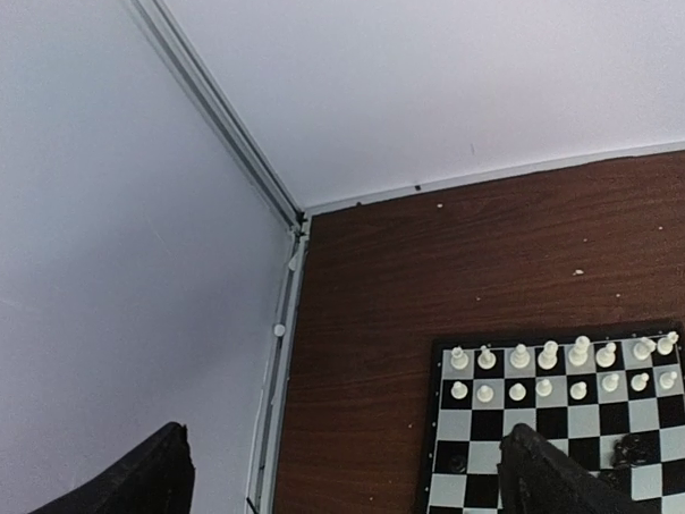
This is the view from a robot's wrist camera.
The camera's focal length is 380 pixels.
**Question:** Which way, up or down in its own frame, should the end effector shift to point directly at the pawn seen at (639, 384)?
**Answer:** down

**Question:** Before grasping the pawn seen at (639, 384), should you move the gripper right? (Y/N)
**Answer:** Y

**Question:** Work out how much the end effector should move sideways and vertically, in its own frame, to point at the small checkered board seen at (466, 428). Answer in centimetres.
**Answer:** right 11.5 centimetres / down 20.0 centimetres

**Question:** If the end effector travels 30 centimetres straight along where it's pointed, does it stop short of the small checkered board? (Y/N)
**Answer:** N

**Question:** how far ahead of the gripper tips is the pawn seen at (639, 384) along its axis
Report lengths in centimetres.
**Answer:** 14.1 centimetres

